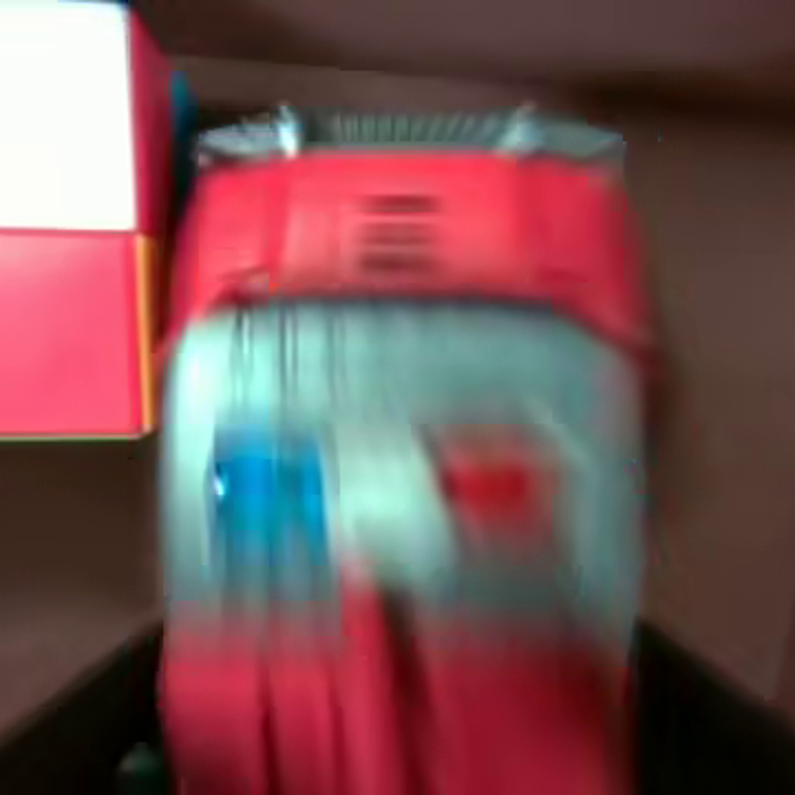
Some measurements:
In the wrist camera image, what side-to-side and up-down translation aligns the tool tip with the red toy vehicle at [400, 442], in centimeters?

Left: 0 cm, then up: 4 cm.

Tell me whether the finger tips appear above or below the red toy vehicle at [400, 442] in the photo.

Below.

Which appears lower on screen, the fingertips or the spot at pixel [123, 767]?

The spot at pixel [123, 767].

